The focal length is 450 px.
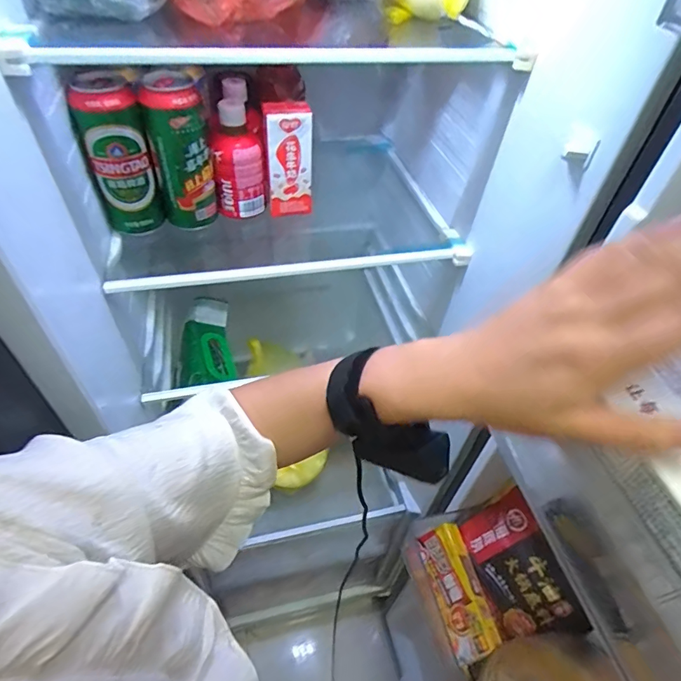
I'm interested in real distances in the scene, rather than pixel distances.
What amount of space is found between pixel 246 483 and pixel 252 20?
427 mm

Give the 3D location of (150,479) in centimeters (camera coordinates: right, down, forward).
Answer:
(-11.5, 8.4, 27.2)

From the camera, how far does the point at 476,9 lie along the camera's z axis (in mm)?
483

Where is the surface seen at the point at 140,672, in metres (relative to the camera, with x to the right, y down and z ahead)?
(-0.096, 0.159, 0.214)

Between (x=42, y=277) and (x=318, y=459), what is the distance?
59.2cm

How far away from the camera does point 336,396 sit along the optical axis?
0.933 feet

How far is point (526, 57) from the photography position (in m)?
0.412

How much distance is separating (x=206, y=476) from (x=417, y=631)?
109.8 centimetres

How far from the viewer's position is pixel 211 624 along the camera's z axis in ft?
0.901

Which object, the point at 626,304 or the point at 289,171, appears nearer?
the point at 626,304

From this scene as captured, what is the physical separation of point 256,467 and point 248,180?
389mm

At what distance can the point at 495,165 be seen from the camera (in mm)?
498

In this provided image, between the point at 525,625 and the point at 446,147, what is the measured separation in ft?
1.947

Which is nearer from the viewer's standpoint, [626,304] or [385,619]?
[626,304]

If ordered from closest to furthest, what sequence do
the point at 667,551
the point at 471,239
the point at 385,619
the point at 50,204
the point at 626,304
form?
the point at 626,304, the point at 667,551, the point at 50,204, the point at 471,239, the point at 385,619

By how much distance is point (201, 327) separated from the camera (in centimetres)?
77.2

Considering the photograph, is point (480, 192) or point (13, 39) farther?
point (480, 192)

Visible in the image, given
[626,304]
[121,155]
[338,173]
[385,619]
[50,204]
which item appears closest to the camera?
[626,304]

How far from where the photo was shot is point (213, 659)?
0.873 ft

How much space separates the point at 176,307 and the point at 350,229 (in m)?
0.377

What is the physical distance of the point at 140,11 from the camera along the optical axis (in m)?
0.383

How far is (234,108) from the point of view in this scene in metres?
0.544

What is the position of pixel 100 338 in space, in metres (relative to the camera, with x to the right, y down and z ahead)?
(-0.299, -0.002, 0.558)
